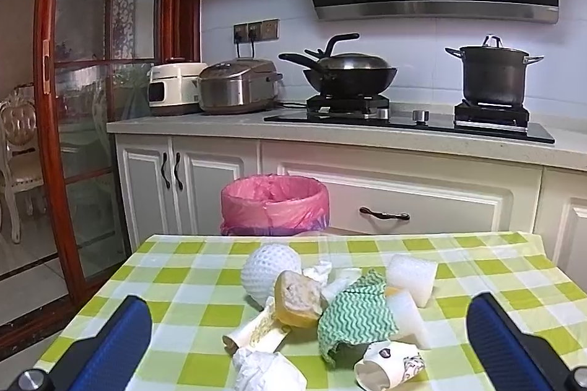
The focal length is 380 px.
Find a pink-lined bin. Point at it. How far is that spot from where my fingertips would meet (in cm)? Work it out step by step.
Where the fingertips would meet: pixel (308, 291), depth ≈ 13.1 cm
Pink-lined bin: pixel (275, 206), depth ≈ 77.3 cm
Ahead = object depth − fingertip depth = 77.3 − 13.1 = 64.2 cm
Right of the fingertips ≈ -6.8 cm
Down from the fingertips ≈ -0.6 cm
Straight-line distance = √(ahead² + right² + down²) = √(64.2² + (-6.8)² + (-0.6)²) = 64.6 cm
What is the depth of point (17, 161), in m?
2.353
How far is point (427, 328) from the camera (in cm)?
46.6
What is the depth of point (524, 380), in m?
0.076
